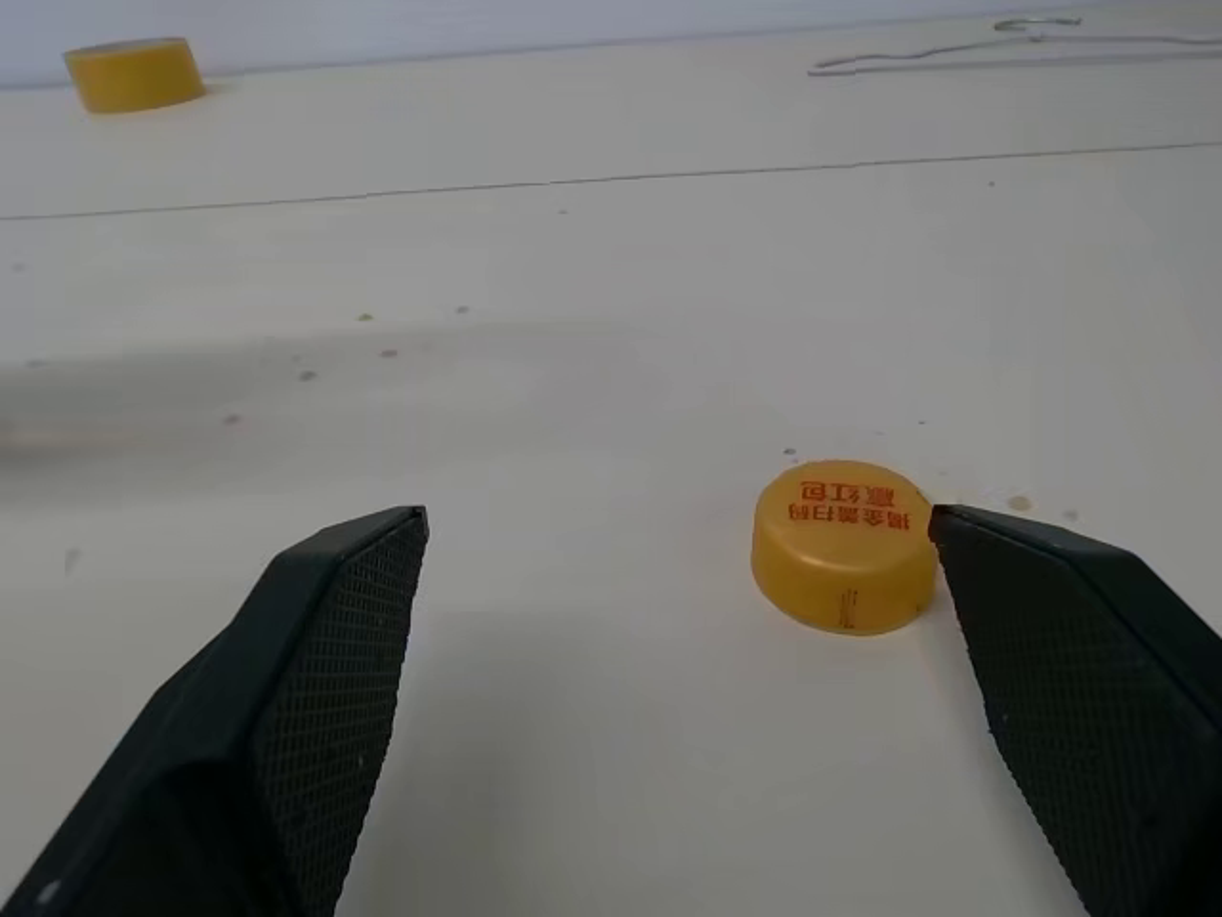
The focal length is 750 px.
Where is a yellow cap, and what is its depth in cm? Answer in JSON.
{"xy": [844, 543], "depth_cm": 12.3}
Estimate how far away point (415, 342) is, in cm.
20.9
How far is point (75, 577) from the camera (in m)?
0.140
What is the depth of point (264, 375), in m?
0.198
